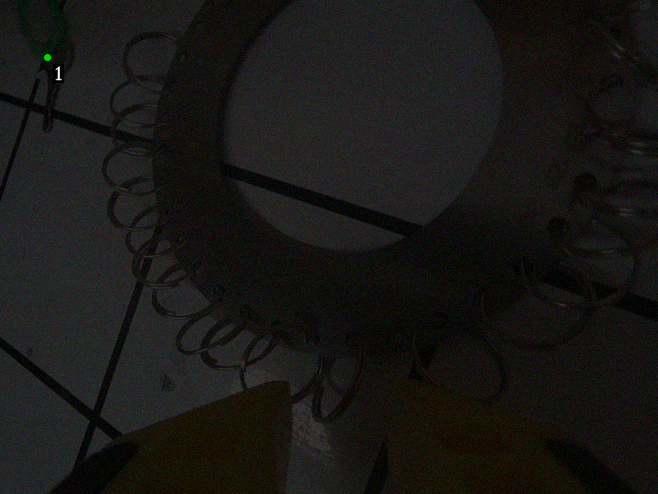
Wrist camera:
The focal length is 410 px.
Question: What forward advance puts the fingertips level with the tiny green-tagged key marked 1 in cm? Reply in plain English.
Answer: Along the gripper's pointing direction, the tiny green-tagged key marked 1 lies ahead of the fingertips by 12.8 centimetres.

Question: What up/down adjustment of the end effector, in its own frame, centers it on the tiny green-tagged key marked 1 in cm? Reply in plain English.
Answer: The up/down offset of the tiny green-tagged key marked 1 from the tool axis, in the tool frame, is 7.0 centimetres up.

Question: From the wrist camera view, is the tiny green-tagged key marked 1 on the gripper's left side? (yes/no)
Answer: yes

